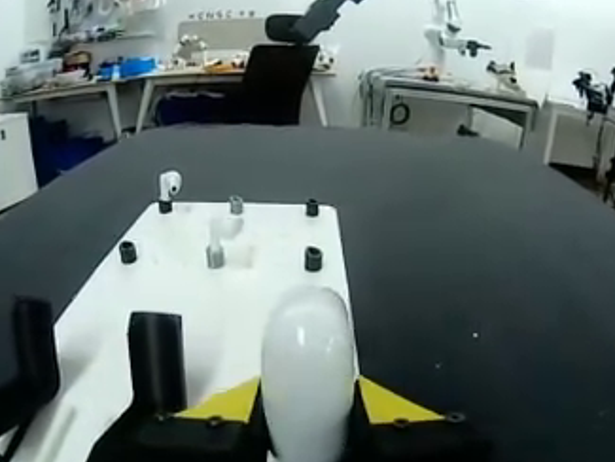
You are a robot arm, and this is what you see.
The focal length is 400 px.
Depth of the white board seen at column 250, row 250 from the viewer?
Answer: Around 0.263 m.
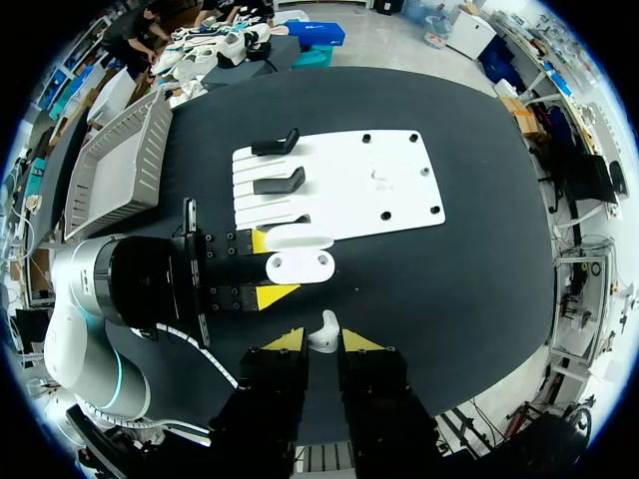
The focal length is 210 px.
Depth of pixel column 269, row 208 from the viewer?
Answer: Around 0.271 m.
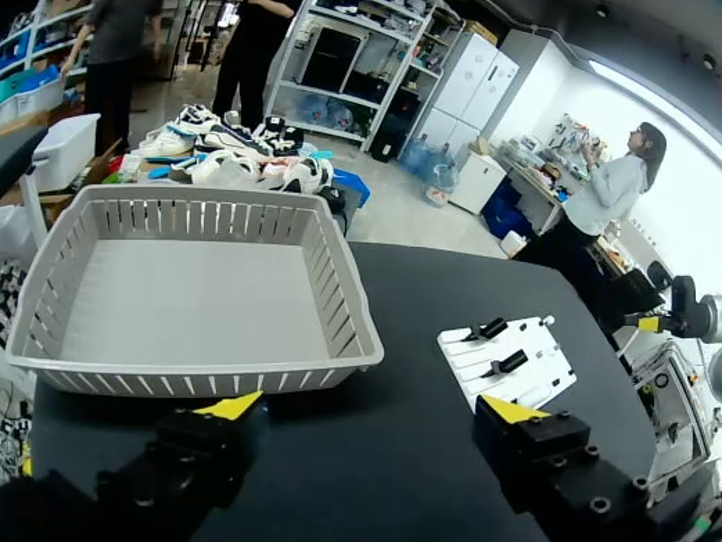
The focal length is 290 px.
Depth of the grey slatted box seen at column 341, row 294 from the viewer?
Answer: Around 0.299 m.
